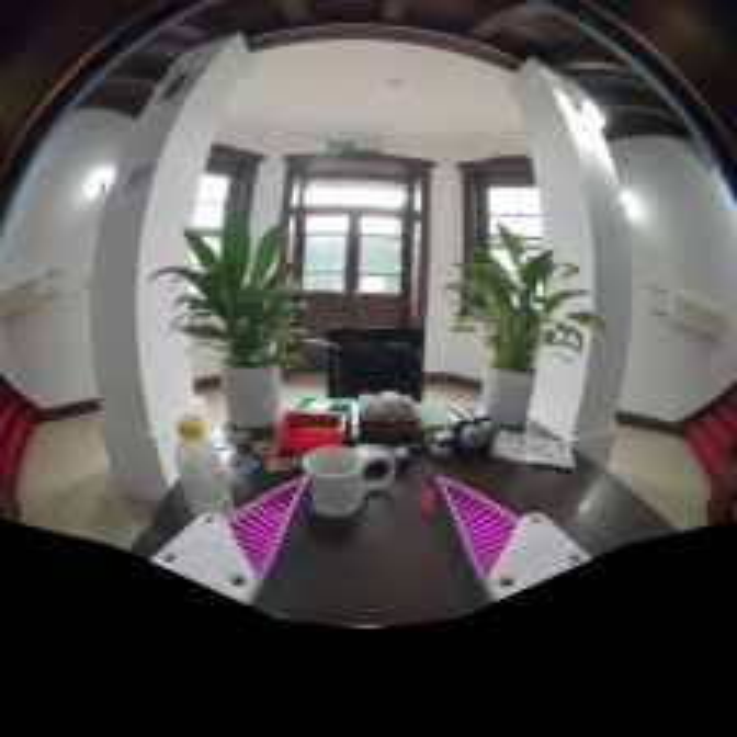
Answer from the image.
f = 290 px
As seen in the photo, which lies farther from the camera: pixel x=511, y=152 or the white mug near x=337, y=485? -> Pixel x=511, y=152
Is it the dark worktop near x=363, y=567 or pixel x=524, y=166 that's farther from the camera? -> Pixel x=524, y=166
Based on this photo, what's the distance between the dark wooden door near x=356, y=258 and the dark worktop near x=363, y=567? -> 146 inches
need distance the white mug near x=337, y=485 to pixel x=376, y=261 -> 143 inches
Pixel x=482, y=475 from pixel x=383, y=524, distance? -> 9 inches
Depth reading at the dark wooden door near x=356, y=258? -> 142 inches
